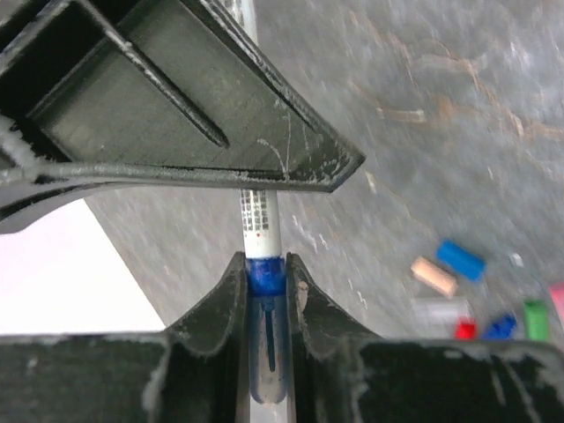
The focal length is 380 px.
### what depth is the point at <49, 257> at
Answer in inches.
24.5

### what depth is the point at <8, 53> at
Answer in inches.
3.4

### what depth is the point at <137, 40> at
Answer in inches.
3.9

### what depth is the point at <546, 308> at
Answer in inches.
9.4

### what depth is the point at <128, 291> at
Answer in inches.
26.1

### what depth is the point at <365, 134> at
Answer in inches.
11.0

